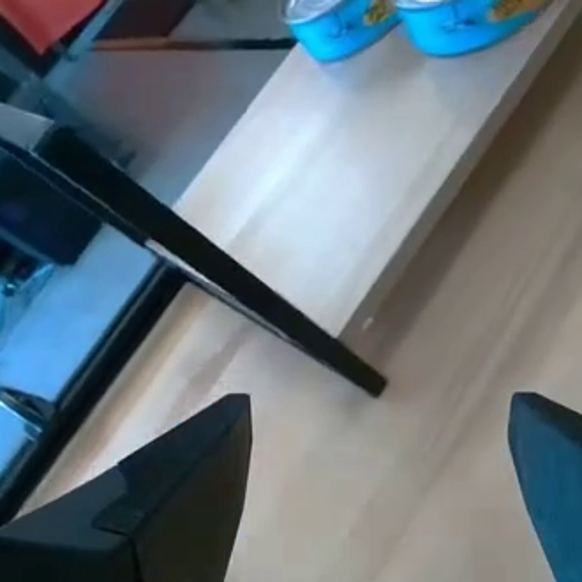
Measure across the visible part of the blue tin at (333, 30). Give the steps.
Physical size ≈ 5.8 cm
Edges: (293, 30), (388, 30)
Size in the image = 388 − 293 = 95 px
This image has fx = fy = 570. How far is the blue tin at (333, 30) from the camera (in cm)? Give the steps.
Distance from the camera = focal length × physical size / size in the image = 570 × 5.8 / 95 = 34.8 cm
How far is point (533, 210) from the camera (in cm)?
27.4
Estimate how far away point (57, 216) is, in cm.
248.4
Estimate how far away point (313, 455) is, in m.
0.276
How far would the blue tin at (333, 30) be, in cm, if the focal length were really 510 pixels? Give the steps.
Distance from the camera = focal length × physical size / size in the image = 510 × 5.8 / 95 = 31.1 cm
